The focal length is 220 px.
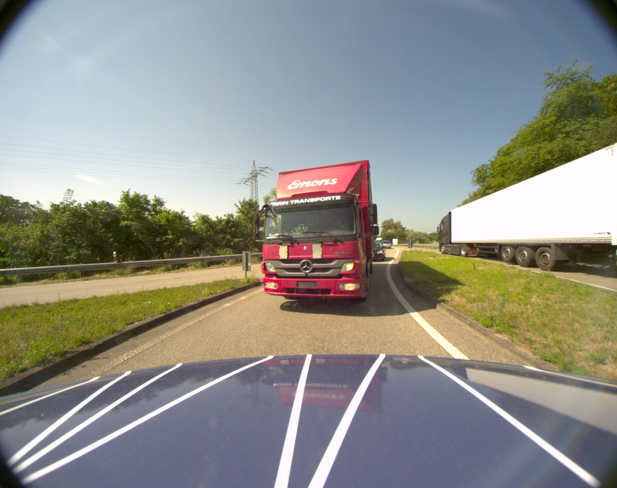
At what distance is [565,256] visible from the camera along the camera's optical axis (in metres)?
7.93

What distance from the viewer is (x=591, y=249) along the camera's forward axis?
7.20 meters

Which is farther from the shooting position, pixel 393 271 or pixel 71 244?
pixel 71 244

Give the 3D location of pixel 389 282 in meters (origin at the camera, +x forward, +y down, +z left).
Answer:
(8.30, 1.38, -3.07)

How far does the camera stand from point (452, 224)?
748 inches

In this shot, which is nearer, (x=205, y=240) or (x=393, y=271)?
(x=393, y=271)

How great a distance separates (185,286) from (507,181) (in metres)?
39.4

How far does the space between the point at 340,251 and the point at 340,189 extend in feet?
4.88

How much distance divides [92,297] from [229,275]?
5.27 metres

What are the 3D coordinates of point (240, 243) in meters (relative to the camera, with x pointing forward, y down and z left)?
(25.62, -0.37, 8.24)

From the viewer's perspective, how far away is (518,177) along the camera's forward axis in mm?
25350

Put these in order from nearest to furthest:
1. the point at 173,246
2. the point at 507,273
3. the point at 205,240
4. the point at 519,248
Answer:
1. the point at 507,273
2. the point at 519,248
3. the point at 173,246
4. the point at 205,240

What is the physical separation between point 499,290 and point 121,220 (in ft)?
80.9

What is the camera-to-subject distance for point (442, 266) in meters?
11.2

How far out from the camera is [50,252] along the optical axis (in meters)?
15.2

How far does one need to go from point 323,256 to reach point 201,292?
4.74 metres

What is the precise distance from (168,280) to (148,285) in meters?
1.09

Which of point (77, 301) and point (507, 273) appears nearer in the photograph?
point (77, 301)

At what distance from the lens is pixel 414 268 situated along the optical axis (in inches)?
435

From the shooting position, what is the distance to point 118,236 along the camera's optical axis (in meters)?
16.6

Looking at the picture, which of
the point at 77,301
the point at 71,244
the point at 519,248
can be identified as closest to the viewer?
the point at 77,301

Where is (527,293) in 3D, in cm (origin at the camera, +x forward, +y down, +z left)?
(523, 115, -526)

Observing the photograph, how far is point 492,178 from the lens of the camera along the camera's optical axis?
31694mm
